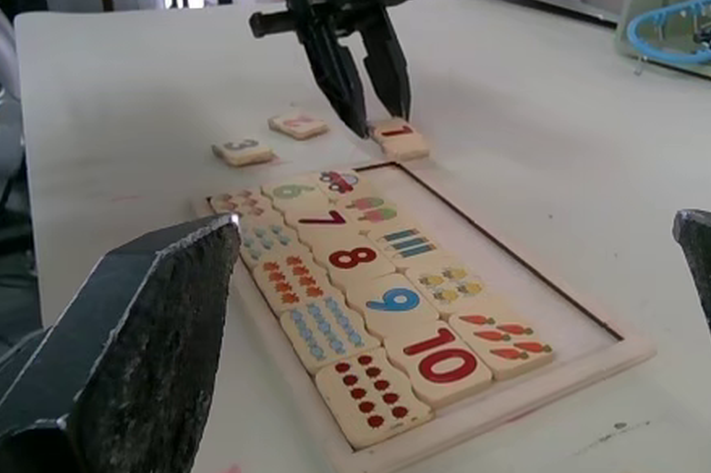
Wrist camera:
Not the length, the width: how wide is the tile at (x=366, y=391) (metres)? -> 0.028
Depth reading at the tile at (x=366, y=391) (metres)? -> 0.214
